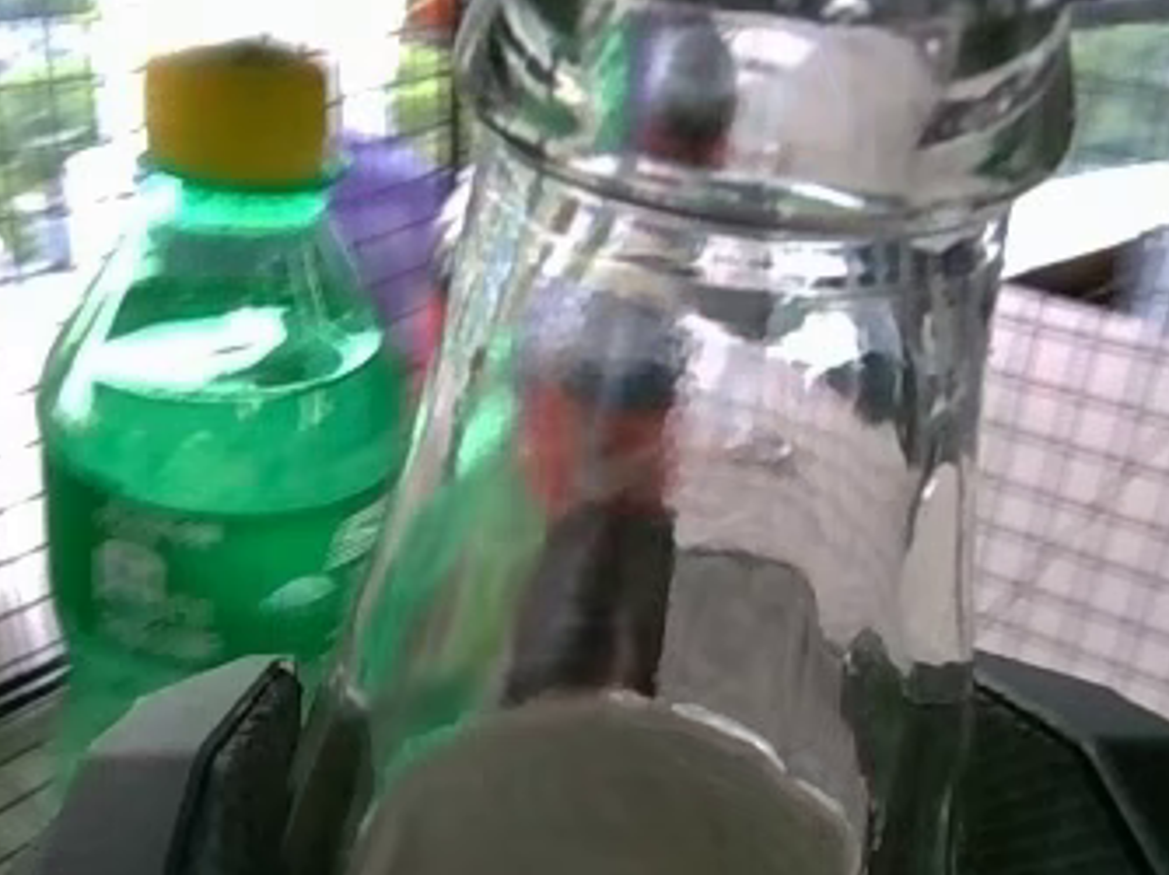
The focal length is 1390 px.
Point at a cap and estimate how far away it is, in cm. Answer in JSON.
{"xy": [239, 110], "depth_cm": 21.0}
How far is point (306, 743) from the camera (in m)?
0.088
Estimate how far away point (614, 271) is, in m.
0.075
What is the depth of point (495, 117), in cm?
7.4
